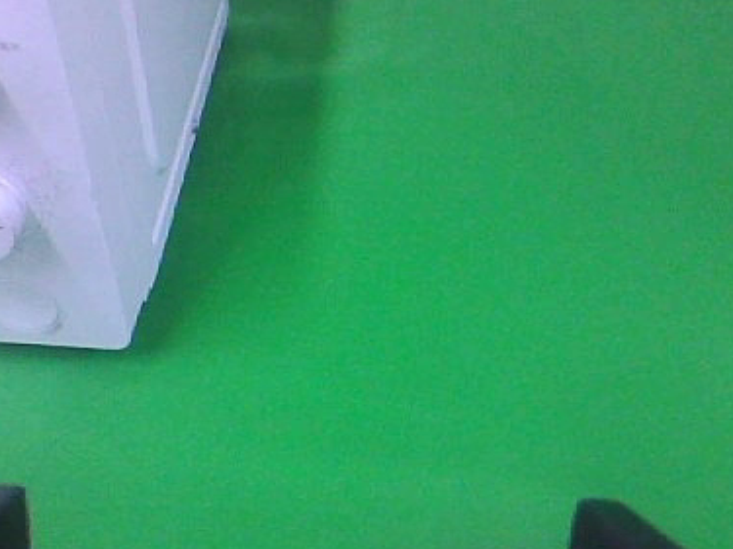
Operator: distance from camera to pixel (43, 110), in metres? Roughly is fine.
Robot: 0.35 metres.
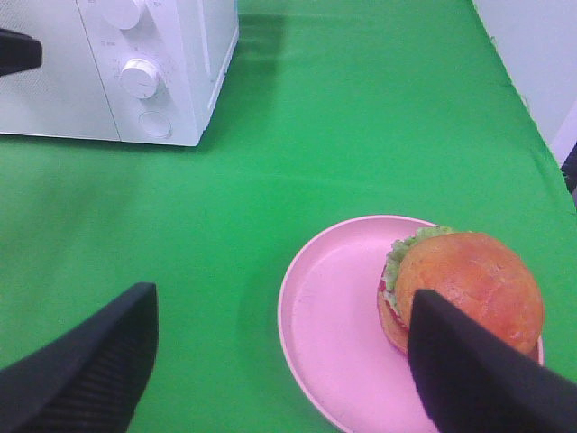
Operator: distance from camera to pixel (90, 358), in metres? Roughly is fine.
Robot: 0.08 metres.
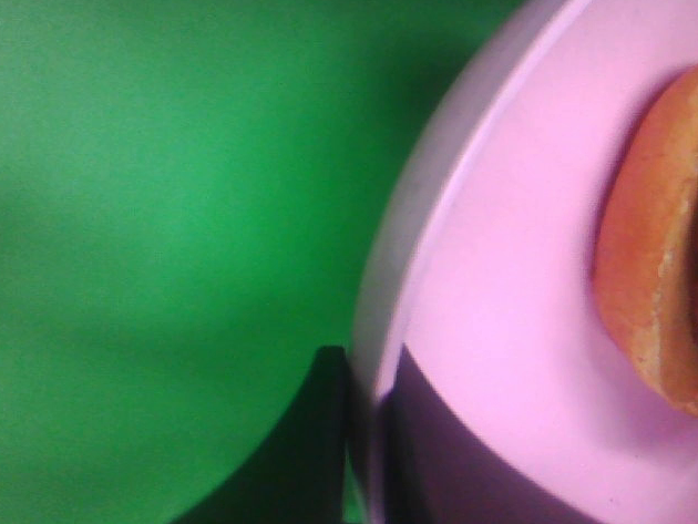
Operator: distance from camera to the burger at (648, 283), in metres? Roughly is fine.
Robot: 0.14 metres.
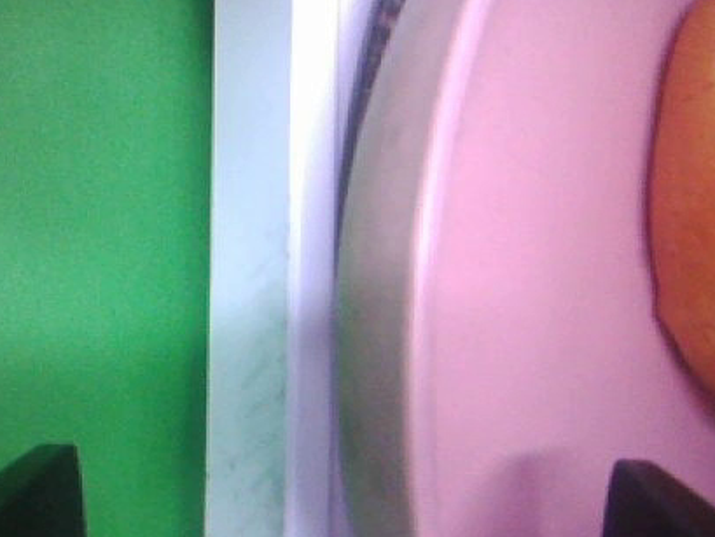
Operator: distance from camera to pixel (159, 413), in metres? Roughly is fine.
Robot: 0.17 metres.
